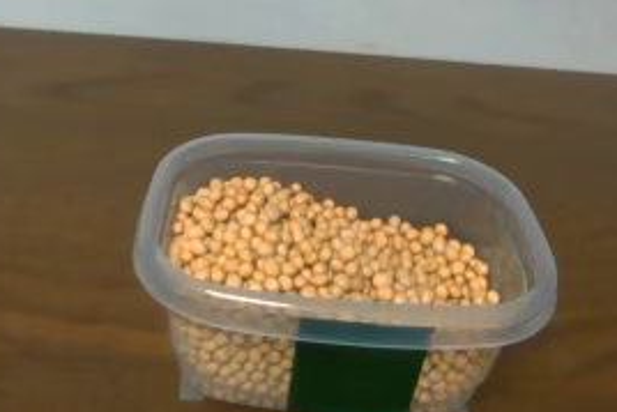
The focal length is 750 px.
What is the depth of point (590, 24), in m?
0.58
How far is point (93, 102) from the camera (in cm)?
51.4
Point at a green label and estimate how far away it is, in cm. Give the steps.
Position in the image: (360, 380)
Edges: (294, 366), (417, 384)
Apparent size = √((417 - 294)² + (384 - 366)²) = 124 px
Actual size ≈ 4.5 cm
Depth = focal length × actual size / apparent size = 750 × 4.5 / 124 = 27.2 cm
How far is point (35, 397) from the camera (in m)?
0.30
